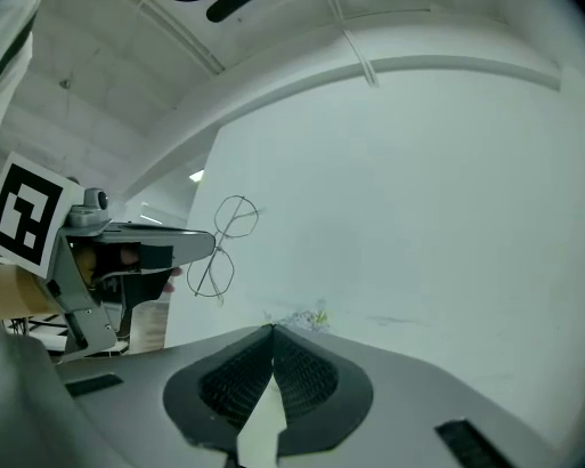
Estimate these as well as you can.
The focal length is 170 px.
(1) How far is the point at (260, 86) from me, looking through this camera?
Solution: 1064 mm
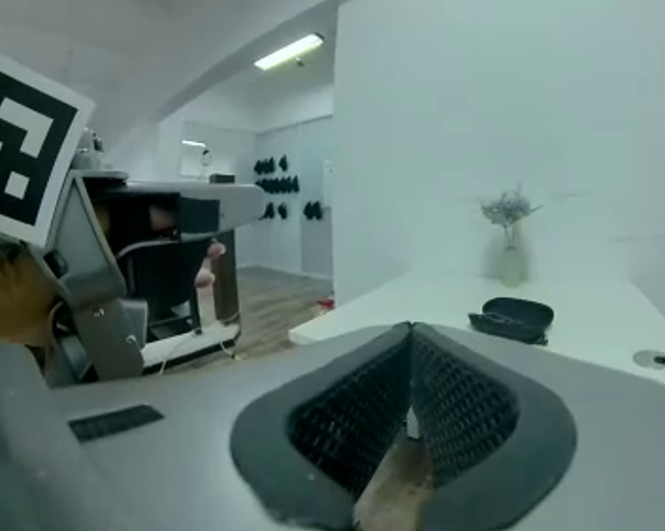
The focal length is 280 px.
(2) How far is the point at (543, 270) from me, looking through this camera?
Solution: 797 mm
